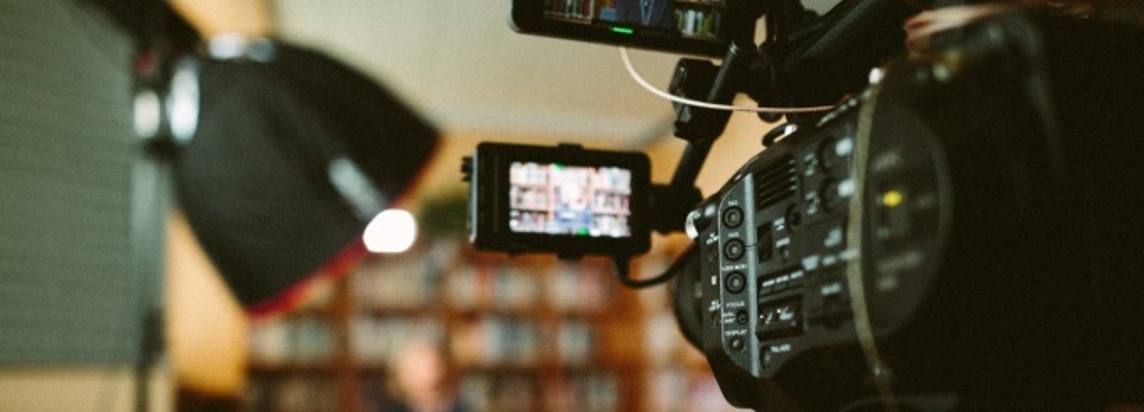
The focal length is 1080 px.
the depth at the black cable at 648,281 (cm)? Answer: Around 63.0 cm.
